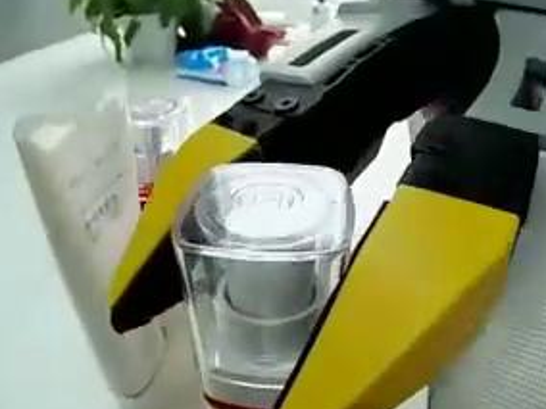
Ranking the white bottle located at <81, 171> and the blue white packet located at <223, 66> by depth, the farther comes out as the blue white packet.
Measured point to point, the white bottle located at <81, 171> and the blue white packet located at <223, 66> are 687 millimeters apart.
